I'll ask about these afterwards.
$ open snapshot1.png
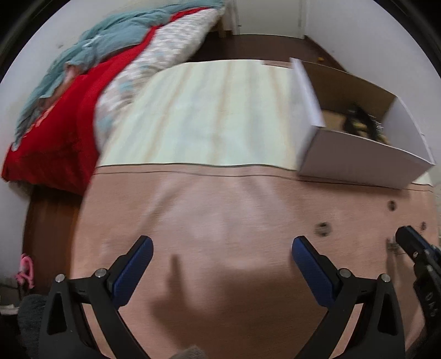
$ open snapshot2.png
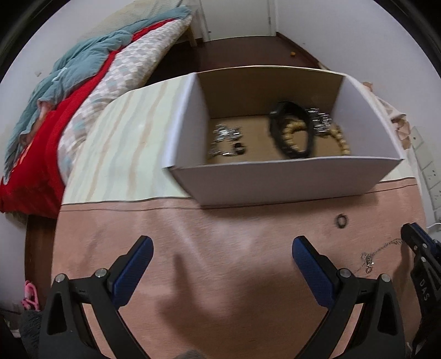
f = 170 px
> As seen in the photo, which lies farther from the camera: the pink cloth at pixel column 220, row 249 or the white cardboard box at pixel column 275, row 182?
pink cloth
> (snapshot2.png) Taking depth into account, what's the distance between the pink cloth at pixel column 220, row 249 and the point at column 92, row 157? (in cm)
25.2
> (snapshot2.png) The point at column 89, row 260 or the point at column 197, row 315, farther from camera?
point at column 89, row 260
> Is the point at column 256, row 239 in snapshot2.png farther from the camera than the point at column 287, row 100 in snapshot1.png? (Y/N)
N.
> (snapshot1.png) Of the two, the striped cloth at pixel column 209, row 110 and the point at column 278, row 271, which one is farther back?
striped cloth at pixel column 209, row 110
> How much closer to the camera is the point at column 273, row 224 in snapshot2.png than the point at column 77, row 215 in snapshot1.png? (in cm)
55.0
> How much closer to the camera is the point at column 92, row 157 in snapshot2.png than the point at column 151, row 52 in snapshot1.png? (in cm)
10.8
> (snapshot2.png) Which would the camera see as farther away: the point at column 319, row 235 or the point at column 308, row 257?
point at column 319, row 235
